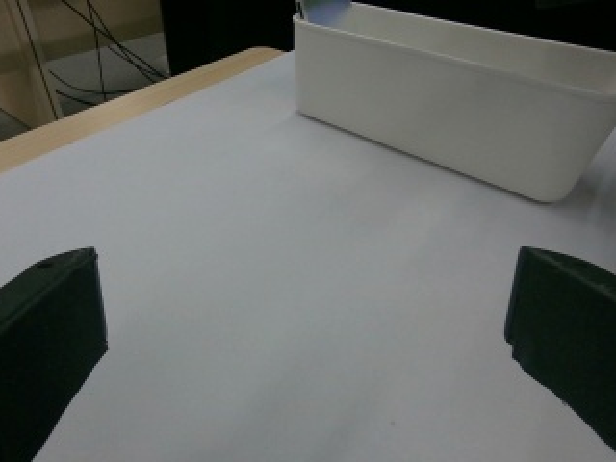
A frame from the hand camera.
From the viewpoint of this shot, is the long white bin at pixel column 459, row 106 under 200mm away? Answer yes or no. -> no
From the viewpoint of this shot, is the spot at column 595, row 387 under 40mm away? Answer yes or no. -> no
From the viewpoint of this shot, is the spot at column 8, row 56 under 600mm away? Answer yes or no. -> no
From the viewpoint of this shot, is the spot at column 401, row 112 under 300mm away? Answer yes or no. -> no
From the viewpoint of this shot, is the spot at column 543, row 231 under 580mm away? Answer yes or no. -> yes
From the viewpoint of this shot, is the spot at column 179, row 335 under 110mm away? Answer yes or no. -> no
